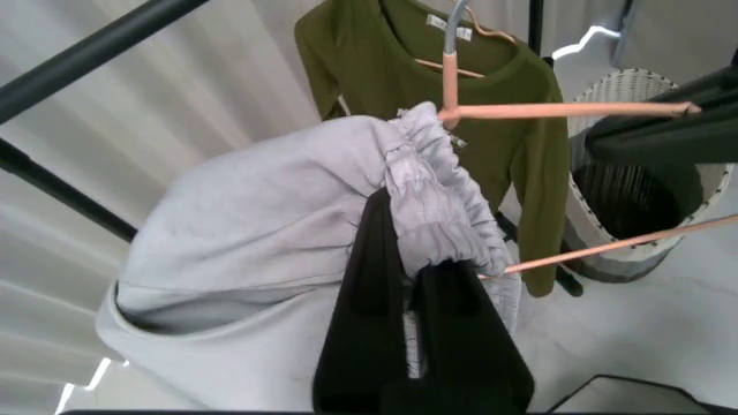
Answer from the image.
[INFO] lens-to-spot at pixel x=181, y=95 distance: 1.052 metres
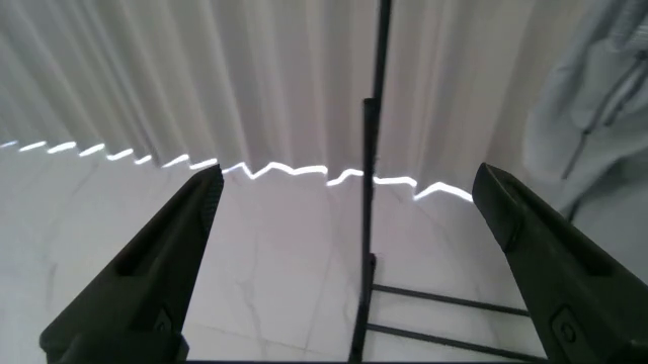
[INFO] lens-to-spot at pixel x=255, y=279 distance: 1.228 metres
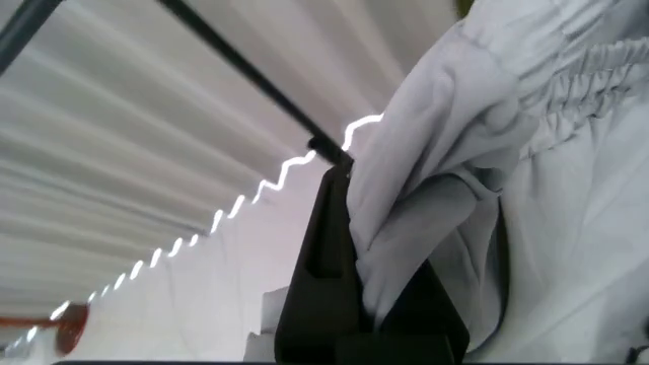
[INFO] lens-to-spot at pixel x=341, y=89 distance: 1.371 metres
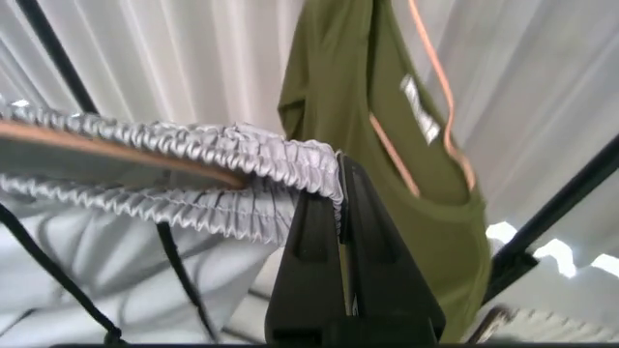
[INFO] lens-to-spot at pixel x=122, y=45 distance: 1.229 metres
